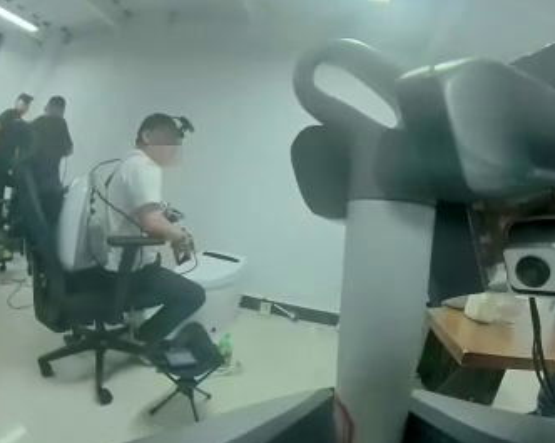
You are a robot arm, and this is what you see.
depth reading for the spot at (198, 173) (cm)	248
the spot at (291, 383) distance from the spot at (231, 102) (cm)	240
the spot at (280, 211) or the spot at (488, 229) farther away	spot at (280, 211)
camera-to-spot at (335, 335) distance (cm)	196
est. distance the spot at (488, 229) to the spot at (198, 173) (cm)	257
the spot at (291, 383) distance to camera (cm)	129
